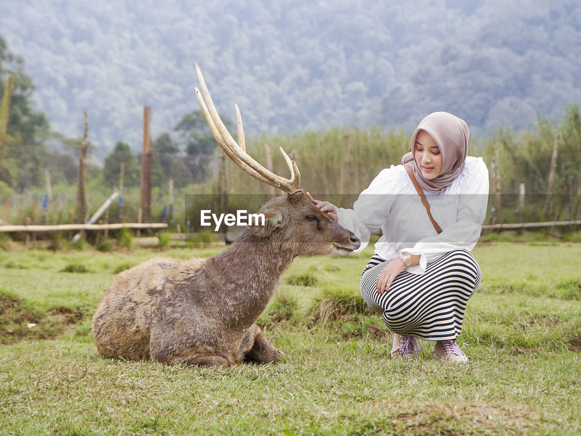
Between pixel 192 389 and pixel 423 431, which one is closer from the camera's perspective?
pixel 423 431

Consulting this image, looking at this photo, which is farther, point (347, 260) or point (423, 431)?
point (347, 260)

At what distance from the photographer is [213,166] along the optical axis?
611 inches

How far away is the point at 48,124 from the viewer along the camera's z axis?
4309 centimetres

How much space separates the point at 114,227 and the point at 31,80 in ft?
115

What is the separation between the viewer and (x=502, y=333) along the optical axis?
5066 millimetres

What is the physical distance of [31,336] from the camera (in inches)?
236

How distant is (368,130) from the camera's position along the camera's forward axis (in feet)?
68.4

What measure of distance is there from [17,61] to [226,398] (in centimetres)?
4765

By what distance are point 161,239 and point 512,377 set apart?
34.8 ft

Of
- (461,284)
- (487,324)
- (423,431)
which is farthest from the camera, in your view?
(487,324)

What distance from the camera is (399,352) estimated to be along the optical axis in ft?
13.8

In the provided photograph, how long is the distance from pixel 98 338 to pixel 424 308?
2.50 metres

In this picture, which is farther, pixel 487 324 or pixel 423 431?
pixel 487 324

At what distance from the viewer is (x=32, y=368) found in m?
3.99

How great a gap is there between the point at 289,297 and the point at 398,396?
326 cm

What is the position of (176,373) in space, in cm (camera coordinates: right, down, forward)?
(-76, 103, 362)

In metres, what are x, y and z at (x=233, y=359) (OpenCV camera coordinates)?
(-0.42, 1.05, 4.06)

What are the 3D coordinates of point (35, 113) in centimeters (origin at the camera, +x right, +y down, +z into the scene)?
(-1943, -794, 4149)

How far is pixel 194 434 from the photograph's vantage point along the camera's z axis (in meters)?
2.66

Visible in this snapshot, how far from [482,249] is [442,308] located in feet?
30.5

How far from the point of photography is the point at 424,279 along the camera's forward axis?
385cm

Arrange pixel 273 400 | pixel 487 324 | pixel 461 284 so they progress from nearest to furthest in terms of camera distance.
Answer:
pixel 273 400 → pixel 461 284 → pixel 487 324
